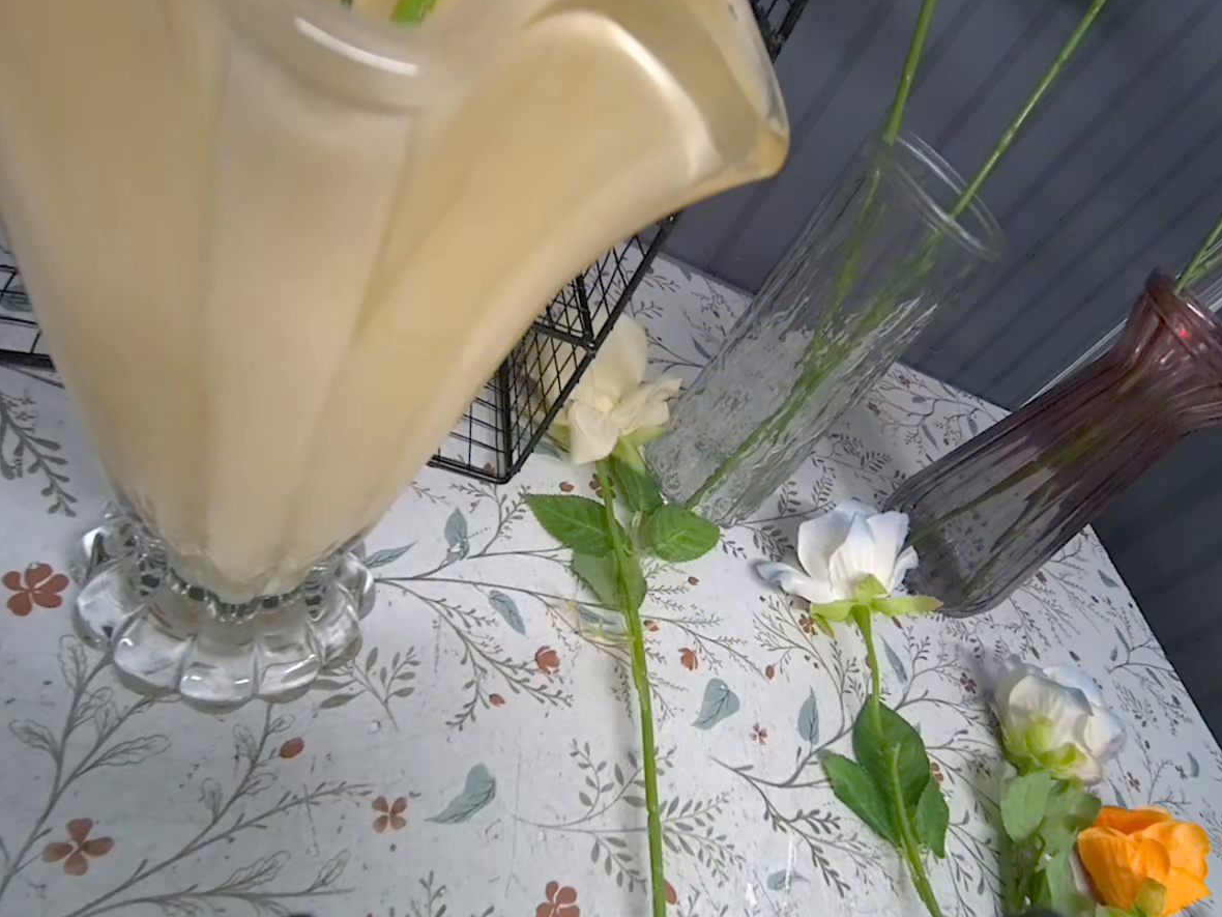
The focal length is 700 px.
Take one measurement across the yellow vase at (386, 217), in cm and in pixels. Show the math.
True size ≈ 13.4 cm
Edges: (41, 325), (778, 96)
Size in pixels = √((778 - 41)² + (325 - 96)²) = 772 px
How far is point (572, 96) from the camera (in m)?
0.098
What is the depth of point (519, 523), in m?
0.335
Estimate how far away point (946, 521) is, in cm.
46.9
